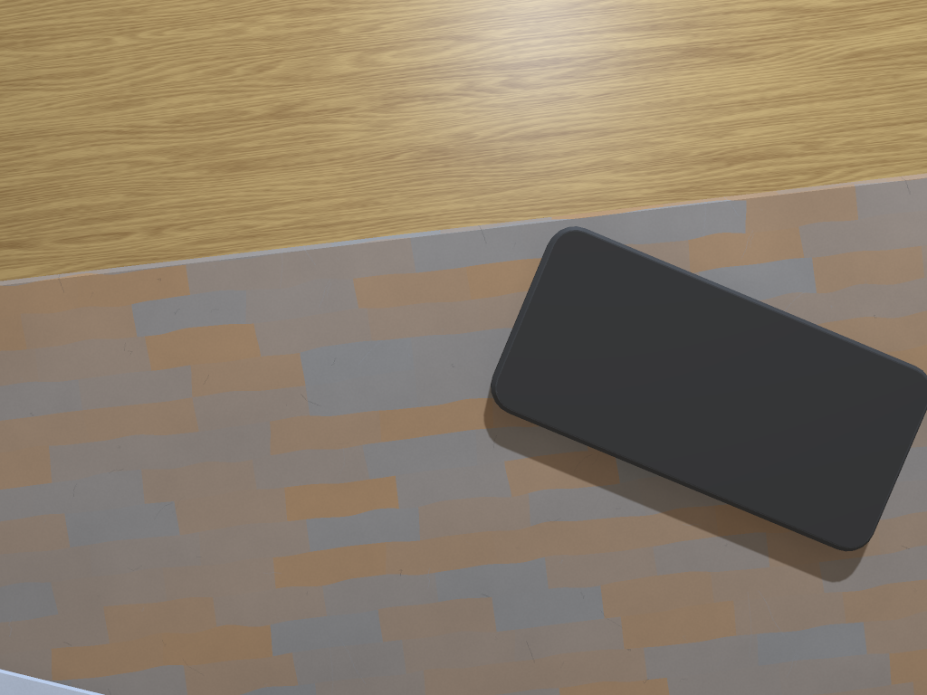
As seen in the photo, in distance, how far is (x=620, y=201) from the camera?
1077 millimetres

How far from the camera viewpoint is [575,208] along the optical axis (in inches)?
42.42

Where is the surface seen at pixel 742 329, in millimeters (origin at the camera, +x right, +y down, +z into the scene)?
(103, -7, 261)

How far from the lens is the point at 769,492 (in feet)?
0.859

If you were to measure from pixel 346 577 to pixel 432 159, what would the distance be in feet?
2.914

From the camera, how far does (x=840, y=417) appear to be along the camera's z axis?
26.1 cm

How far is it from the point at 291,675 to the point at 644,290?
0.199 metres

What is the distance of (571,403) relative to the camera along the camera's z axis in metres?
0.261

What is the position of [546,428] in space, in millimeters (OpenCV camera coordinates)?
(31, 30, 263)

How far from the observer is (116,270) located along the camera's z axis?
10.61 inches

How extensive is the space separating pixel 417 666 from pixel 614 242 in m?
0.178

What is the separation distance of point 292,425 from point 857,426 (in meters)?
0.211

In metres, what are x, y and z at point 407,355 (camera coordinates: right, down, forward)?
(-0.021, 0.003, 0.269)

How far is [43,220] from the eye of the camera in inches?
42.45

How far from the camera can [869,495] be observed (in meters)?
0.262

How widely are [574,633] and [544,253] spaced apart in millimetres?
146

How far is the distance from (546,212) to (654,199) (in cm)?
16.7

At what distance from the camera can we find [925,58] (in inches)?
42.23
